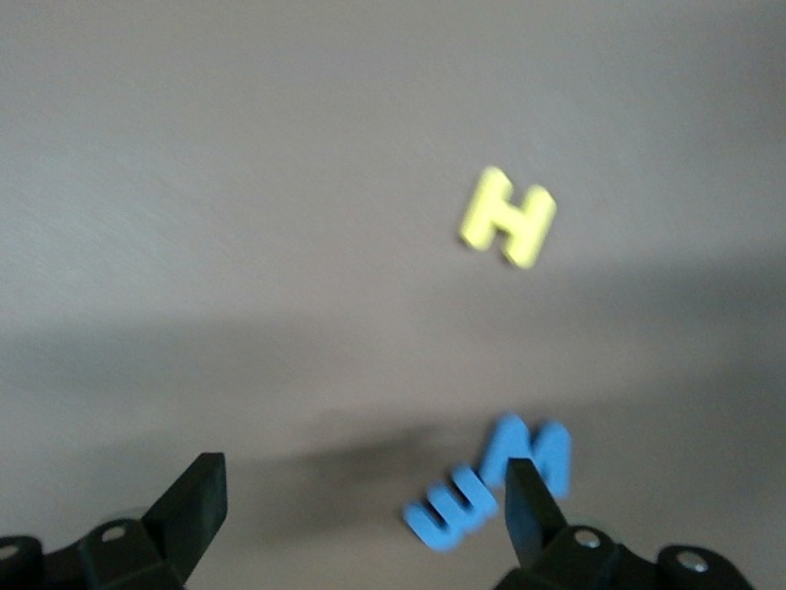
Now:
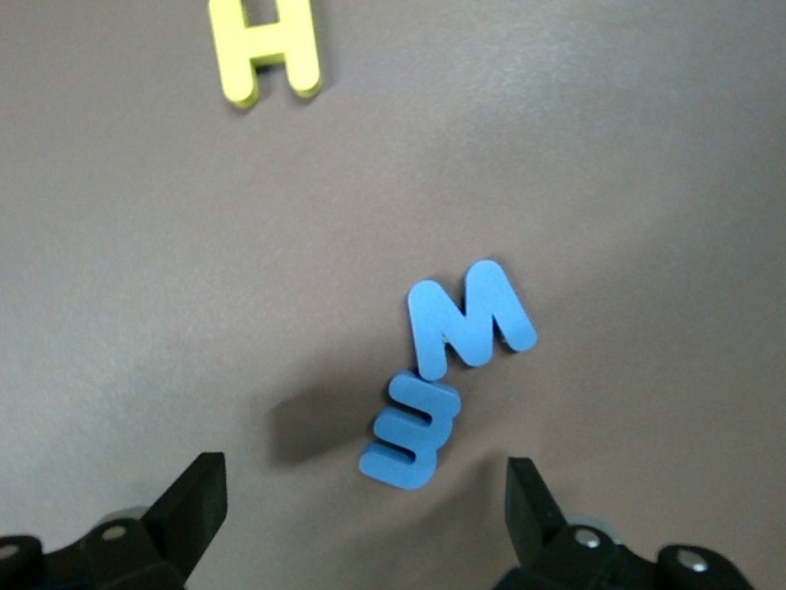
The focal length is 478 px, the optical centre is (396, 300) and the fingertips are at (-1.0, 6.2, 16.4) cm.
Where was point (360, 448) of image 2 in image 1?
[407, 498]
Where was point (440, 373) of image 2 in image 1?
[493, 479]
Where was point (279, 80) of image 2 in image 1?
[497, 241]
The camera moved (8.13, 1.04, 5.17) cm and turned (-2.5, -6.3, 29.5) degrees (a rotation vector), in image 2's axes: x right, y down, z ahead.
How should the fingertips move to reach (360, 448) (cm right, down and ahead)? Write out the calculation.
In image 1: (407, 498)
Lens distortion: small
Corrected for the turn = (407, 498) rotated by (2.5, 6.3, -29.5) degrees = (549, 434)
Disparity in x = 549 − 360 = 189 px
Pixels from centre = 549 − 396 = 153 px
Depth = (focal length × move right − pixels from centre × move ahead) ÷ disparity = (478 × 8.13 − 153 × 5.17) ÷ 189 = (3886.14 − 791.01) ÷ 189 = 3095.13 ÷ 189 = 16.4 cm
Right of the camera = (x − centre x) × depth ÷ focal length = (360 − 396) × 16.4 ÷ 478 = -1.2 cm
Down from the camera = (y − centre y) × depth ÷ focal length = (448 − 300) × 16.4 ÷ 478 = 5.1 cm
Offset = (right, down, depth) − fingertips = (-1.2, 5.1, 16.4) − (-1.0, 6.2, 16.4) = (-0.2, -1.1, 0.0) cm
Between the fingers? maybe
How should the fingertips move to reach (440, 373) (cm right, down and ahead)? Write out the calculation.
In image 1: (493, 479)
Lens distortion: small
Corrected for the turn = (493, 479) rotated by (2.5, 6.3, -29.5) degrees = (619, 377)
Disparity in x = 619 − 440 = 179 px
Pixels from centre = 619 − 396 = 223 px
Depth = (focal length × move right − pixels from centre × move ahead) ÷ disparity = (478 × 8.13 − 223 × 5.17) ÷ 179 = (3886.14 − 1152.91) ÷ 179 = 2733.23 ÷ 179 = 15.3 cm
Right of the camera = (x − centre x) × depth ÷ focal length = (440 − 396) × 15.3 ÷ 478 = 1.4 cm
Down from the camera = (y − centre y) × depth ÷ focal length = (373 − 300) × 15.3 ÷ 478 = 2.3 cm
Offset = (right, down, depth) − fingertips = (1.4, 2.3, 15.3) − (-1.0, 6.2, 16.4) = (2.4, -3.9, -1.1) cm
Between the fingers? no
